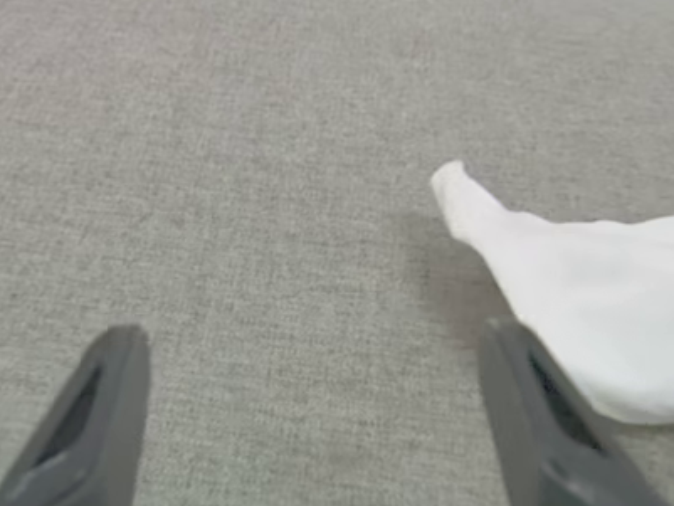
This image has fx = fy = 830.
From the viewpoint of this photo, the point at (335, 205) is 23 cm away.
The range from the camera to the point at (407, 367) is 20 cm.
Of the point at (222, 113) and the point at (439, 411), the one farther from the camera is the point at (222, 113).
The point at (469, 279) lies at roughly 22 cm from the camera.
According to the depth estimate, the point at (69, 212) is 22 cm from the camera.
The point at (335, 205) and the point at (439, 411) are 7 cm apart.
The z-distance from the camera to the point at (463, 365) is 20 cm.
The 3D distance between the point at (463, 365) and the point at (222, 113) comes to 11 cm.
